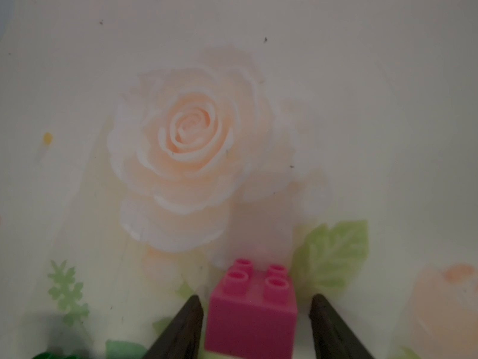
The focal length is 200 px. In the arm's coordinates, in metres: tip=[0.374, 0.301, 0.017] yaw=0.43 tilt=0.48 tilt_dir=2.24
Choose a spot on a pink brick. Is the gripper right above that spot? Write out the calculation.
Pink brick: pixel (252, 313)
Where the gripper would land: (257, 302)
Gap right in the image: about 0.001 m
Gap up in the image: about 0.007 m (as if seen from straight overhead; perspective puts the point's pixel below the landing spot)
Image right, in the arm's axes = (cos(yaw), sin(yaw)) = (cos(0.43), sin(0.43)) = (0.909, 0.417)
Image up, in the arm's axes = (-sin(yaw), cos(yaw)) = (-0.417, 0.909)
Move = gap right * image right + gap up * image up = 0.001 * (0.909, 0.417) + 0.007 * (-0.417, 0.909) = (-0.002, 0.007) m
Goal = tip + move = (0.374, 0.301) + (-0.002, 0.007) = (0.372, 0.308) m
Length of the move = sqrt((-0.002)^2 + 0.007^2) = 0.007 m
Lined up (within 0.02 m)? 0.007 < 0.02, so yes
